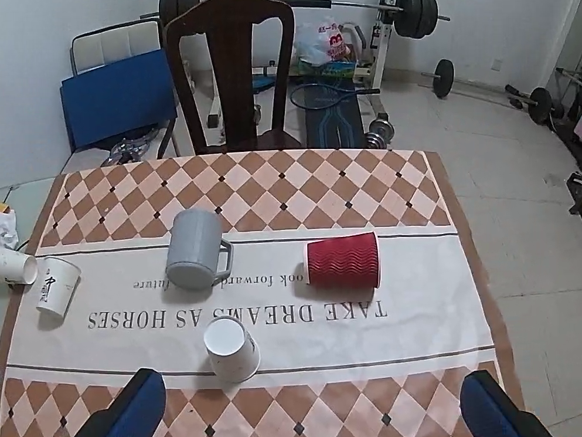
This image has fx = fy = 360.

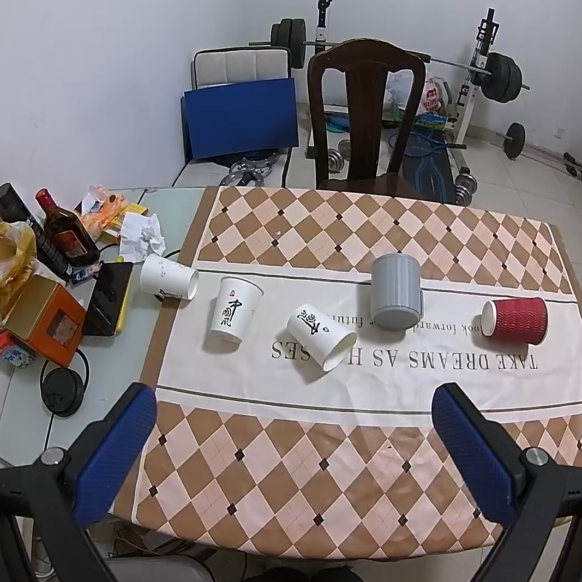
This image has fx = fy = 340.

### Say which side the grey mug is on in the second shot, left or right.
Right.

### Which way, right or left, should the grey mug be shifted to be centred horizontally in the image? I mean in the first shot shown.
Right.

